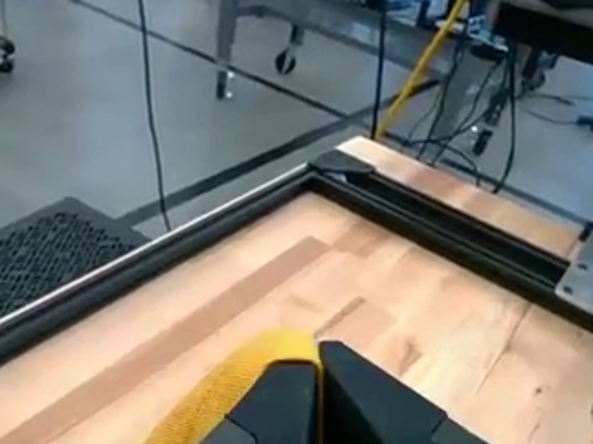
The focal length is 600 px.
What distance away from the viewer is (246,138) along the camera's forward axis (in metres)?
2.68

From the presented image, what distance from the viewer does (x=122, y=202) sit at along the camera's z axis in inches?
82.15

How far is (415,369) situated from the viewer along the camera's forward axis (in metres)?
0.49

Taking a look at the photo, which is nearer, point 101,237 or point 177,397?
point 177,397

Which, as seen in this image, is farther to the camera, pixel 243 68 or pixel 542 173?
pixel 243 68

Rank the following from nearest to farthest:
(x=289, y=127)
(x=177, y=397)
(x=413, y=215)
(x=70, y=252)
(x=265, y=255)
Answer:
(x=177, y=397) → (x=265, y=255) → (x=413, y=215) → (x=70, y=252) → (x=289, y=127)

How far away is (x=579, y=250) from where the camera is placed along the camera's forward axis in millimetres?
674

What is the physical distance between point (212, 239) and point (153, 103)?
2.36 metres

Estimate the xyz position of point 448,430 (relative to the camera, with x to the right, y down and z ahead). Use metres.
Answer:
(0.018, 0.025, 0.070)

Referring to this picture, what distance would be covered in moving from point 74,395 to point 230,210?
0.862ft

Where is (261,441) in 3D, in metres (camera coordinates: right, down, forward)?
(-0.004, 0.025, 0.066)

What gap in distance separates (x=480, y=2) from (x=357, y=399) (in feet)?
3.10

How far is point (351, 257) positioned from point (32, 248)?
0.52 meters

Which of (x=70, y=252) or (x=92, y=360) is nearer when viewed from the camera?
(x=92, y=360)

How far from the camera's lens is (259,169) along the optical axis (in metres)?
2.47

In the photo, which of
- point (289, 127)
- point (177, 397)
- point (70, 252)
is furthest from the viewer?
point (289, 127)

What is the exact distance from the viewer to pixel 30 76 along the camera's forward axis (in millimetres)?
2818

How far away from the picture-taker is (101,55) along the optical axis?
317.1cm

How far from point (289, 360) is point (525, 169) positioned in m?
3.13

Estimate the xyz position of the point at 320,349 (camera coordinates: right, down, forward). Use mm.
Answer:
(4, 22, 101)

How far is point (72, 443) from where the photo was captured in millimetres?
370

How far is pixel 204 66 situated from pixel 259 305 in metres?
2.98

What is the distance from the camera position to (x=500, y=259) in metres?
0.62
